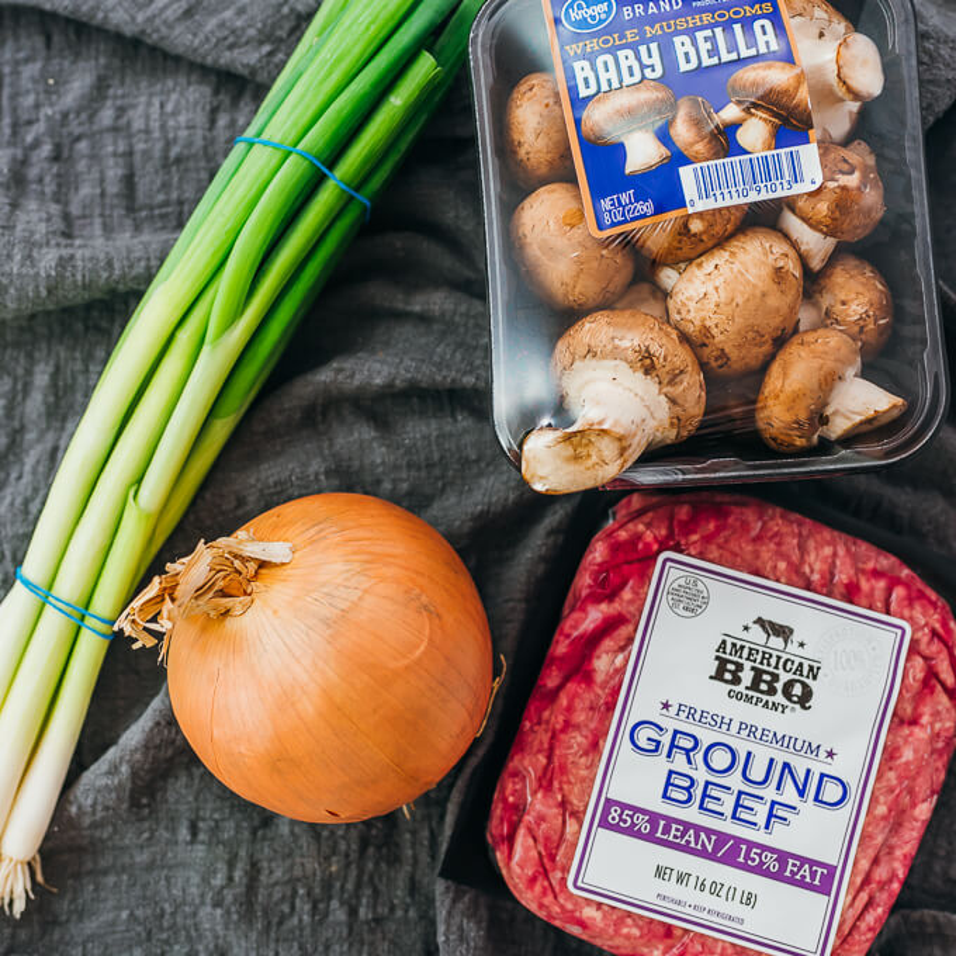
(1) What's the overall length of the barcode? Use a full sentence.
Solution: The physical length of the barcode comes to roughly 34 millimeters.
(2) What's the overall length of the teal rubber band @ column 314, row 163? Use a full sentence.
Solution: The physical length of the teal rubber band @ column 314, row 163 comes to roughly 45 millimeters.
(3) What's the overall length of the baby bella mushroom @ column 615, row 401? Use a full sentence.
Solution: The physical length of the baby bella mushroom @ column 615, row 401 comes to roughly 51 millimeters.
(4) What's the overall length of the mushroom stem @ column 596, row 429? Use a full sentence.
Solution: The physical length of the mushroom stem @ column 596, row 429 comes to roughly 39 millimeters.
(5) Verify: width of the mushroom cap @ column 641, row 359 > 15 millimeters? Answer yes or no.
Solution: yes
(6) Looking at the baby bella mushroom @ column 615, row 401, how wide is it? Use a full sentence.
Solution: Edge to edge, the baby bella mushroom @ column 615, row 401 spans 36 millimeters.
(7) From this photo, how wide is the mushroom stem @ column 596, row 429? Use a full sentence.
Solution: The breadth of the mushroom stem @ column 596, row 429 is about 26 millimeters.
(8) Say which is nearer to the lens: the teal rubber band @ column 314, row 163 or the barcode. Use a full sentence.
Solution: Measured from the camera, the closer of the teal rubber band @ column 314, row 163 and the barcode is the barcode.
